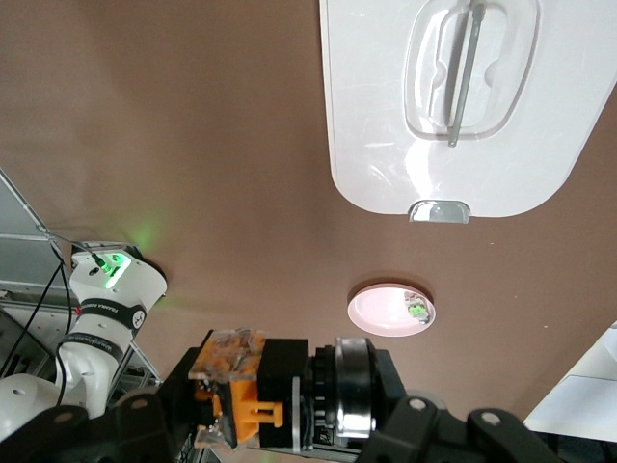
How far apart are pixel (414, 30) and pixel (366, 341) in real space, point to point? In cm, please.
26.2 cm
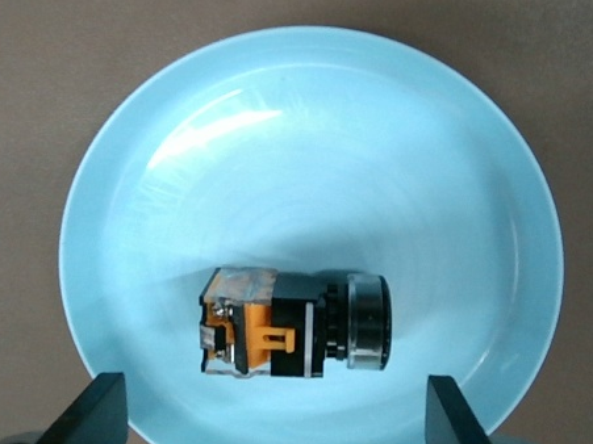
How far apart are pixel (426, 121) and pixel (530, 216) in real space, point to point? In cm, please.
5.1 cm
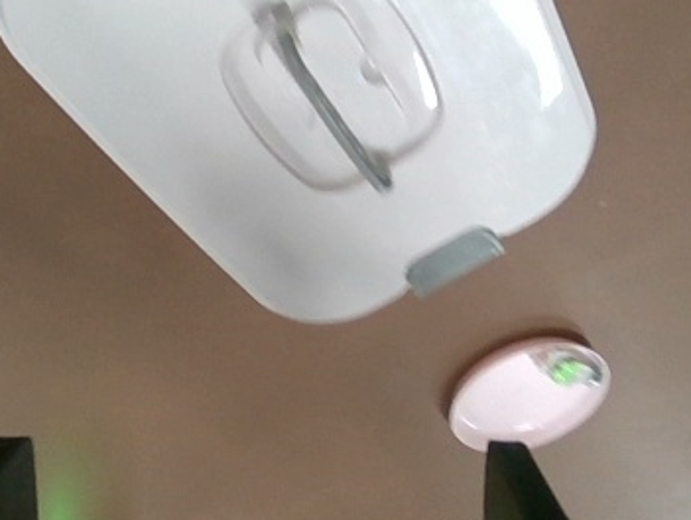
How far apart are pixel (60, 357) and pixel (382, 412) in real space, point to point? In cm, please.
35.5 cm
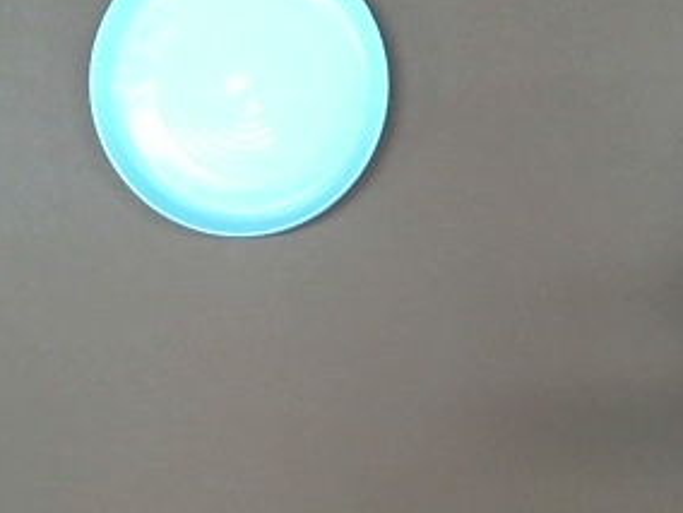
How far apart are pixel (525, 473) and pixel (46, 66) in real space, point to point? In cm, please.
40.6 cm
